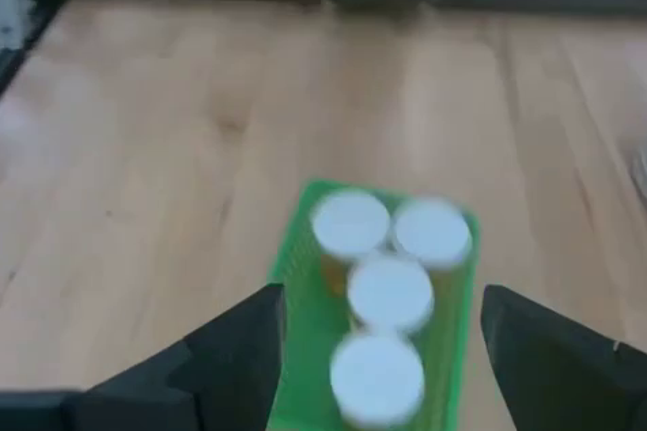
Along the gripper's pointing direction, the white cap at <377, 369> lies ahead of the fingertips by 0.083 m.
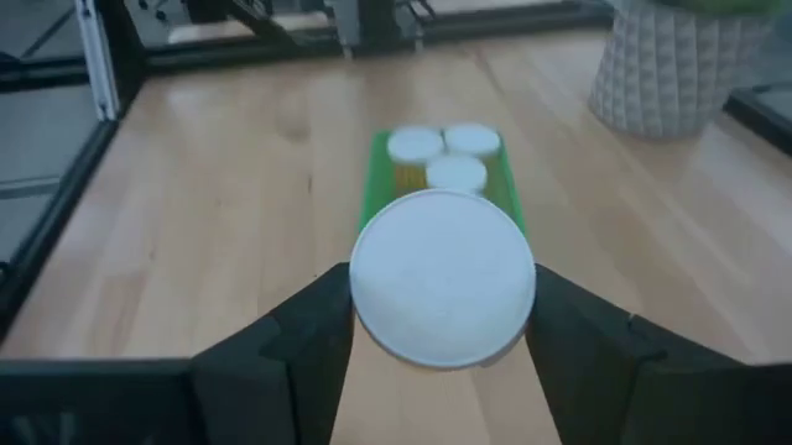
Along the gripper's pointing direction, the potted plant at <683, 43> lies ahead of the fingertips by 0.303 m.
